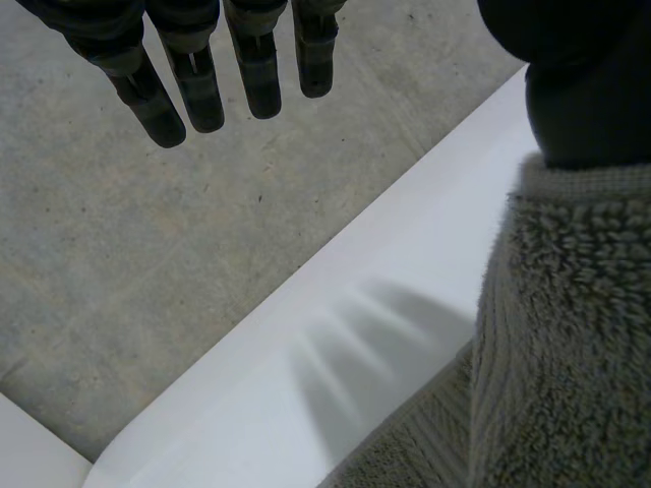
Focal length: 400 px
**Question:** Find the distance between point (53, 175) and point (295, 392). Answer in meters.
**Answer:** roughly 0.374m

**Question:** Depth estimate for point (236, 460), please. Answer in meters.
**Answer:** roughly 0.236m

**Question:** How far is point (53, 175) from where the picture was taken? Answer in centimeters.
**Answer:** roughly 43.3cm

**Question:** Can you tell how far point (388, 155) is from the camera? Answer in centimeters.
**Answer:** roughly 53.0cm

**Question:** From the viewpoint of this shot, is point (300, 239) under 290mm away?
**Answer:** nope

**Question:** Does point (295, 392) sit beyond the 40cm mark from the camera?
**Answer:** nope

